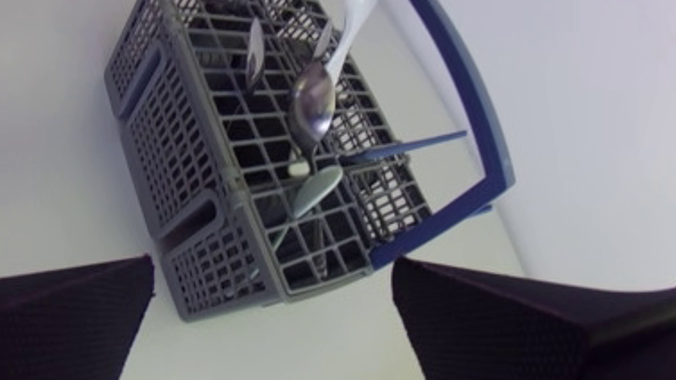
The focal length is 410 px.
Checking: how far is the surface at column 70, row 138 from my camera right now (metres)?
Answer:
~0.241 metres
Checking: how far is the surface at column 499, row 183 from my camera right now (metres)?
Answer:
~0.170 metres
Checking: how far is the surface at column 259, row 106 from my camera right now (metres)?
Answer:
~0.212 metres
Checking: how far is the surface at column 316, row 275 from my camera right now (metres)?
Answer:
~0.189 metres
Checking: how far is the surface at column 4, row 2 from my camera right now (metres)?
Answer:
~0.227 metres
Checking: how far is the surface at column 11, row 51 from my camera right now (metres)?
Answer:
~0.224 metres
